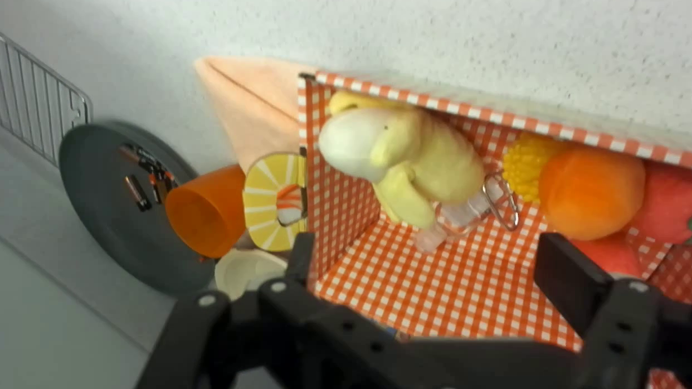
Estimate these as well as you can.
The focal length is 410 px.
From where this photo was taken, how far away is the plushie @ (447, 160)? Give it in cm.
24.9
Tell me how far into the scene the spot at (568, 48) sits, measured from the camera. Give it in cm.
25.9
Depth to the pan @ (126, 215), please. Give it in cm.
53.0
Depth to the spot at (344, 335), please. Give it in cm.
8.9
